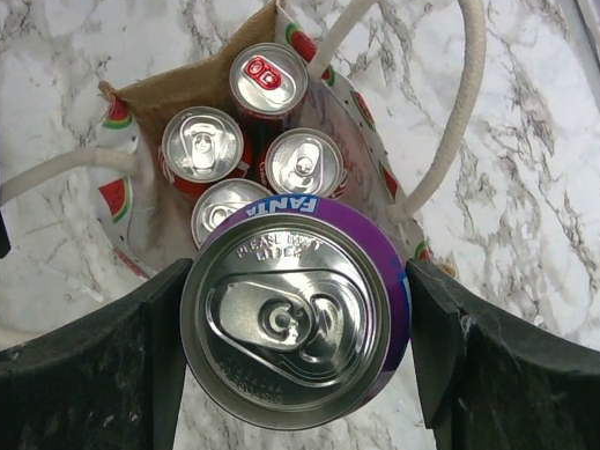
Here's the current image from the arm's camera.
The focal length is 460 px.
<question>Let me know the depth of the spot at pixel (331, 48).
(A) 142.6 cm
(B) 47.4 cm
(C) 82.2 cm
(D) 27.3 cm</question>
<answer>D</answer>
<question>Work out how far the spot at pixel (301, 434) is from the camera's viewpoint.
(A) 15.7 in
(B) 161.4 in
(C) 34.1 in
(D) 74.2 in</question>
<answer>A</answer>
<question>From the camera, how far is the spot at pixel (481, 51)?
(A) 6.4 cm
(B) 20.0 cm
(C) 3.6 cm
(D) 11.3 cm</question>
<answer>B</answer>
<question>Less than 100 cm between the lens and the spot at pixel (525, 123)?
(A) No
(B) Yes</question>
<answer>B</answer>
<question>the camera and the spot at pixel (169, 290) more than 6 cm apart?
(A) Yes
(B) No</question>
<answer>A</answer>
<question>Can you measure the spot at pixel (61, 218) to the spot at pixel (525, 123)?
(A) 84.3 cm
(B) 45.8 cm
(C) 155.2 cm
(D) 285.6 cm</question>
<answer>B</answer>
